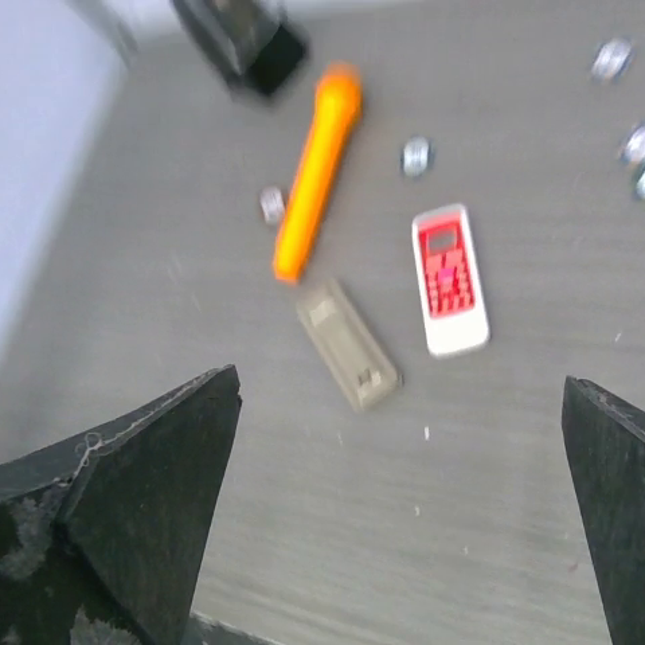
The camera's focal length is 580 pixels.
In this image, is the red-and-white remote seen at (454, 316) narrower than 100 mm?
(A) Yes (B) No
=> A
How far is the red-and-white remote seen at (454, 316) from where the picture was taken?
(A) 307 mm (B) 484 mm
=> B
